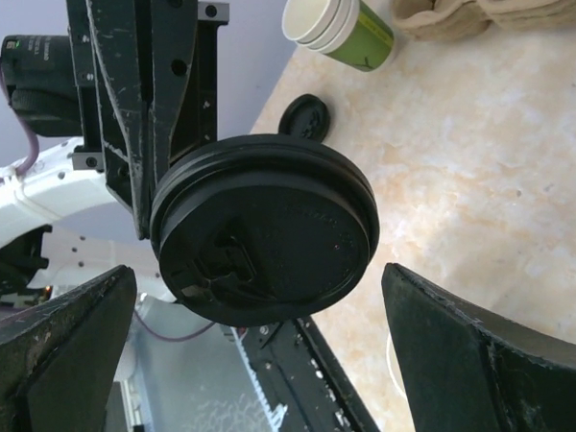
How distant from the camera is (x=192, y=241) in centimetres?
14.3

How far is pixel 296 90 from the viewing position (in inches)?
28.50

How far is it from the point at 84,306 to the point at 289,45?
2.593 ft

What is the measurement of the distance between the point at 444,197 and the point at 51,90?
1.297ft

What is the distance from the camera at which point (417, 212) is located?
49.5 cm

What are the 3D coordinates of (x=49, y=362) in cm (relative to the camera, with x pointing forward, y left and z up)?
(8.6, 5.1, -3.1)

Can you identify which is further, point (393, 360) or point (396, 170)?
point (396, 170)

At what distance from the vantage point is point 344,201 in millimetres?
142

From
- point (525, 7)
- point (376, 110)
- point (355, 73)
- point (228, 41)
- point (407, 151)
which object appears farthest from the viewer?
point (228, 41)

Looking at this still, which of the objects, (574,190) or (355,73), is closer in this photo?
(574,190)

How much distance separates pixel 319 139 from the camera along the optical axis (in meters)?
0.640

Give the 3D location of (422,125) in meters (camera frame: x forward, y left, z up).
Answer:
(0.512, -0.164, 0.111)

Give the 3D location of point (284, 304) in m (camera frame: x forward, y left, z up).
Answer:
(0.171, 0.002, -0.037)

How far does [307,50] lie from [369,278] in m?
0.419

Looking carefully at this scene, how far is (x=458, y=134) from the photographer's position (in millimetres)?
474

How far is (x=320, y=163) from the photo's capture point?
137mm

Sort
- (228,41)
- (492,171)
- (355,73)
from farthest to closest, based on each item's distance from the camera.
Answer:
(228,41) → (355,73) → (492,171)

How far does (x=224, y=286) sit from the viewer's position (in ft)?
0.523

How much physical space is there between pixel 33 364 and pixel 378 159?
515mm

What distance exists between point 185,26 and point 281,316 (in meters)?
0.139

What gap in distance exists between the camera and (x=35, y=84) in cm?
25.7

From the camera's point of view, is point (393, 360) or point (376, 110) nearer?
point (393, 360)

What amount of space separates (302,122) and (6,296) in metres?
0.476
